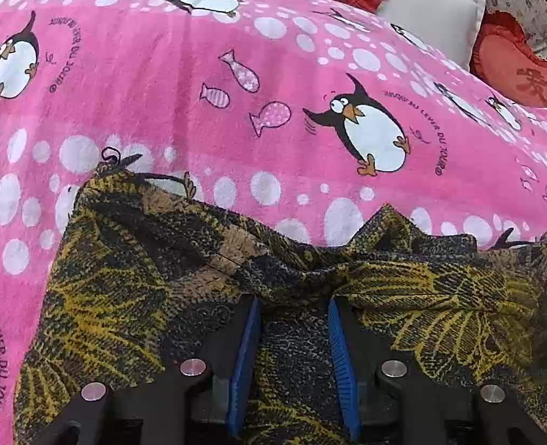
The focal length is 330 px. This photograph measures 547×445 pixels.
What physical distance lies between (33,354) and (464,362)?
14.7 cm

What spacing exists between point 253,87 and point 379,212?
0.261ft

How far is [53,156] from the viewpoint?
0.113 meters

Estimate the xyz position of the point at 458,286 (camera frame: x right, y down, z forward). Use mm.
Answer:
(73, 25, 115)

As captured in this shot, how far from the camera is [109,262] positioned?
3.98 inches

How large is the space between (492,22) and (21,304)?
973 mm

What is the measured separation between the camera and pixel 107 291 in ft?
0.315

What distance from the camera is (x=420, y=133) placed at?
0.154 meters

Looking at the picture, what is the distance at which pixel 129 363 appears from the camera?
8.6 centimetres

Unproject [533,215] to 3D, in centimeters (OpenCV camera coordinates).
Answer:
(15.7, -0.4, 15.5)

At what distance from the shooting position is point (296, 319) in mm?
112

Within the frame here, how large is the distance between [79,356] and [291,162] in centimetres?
11.0

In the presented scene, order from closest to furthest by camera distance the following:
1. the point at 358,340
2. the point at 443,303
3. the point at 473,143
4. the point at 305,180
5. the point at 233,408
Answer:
the point at 233,408 < the point at 358,340 < the point at 443,303 < the point at 305,180 < the point at 473,143

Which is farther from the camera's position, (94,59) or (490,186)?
(490,186)

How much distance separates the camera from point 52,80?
0.117m

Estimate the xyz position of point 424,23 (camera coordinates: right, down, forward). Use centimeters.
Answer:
(29.5, -40.0, 52.0)

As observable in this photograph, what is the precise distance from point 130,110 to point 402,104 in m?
0.136

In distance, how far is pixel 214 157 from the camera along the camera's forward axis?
0.438ft

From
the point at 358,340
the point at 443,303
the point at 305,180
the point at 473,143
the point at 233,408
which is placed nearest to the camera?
the point at 233,408

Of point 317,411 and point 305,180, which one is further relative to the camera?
point 305,180

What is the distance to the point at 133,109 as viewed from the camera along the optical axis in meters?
0.125

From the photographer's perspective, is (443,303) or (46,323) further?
(443,303)

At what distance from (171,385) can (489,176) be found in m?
0.182
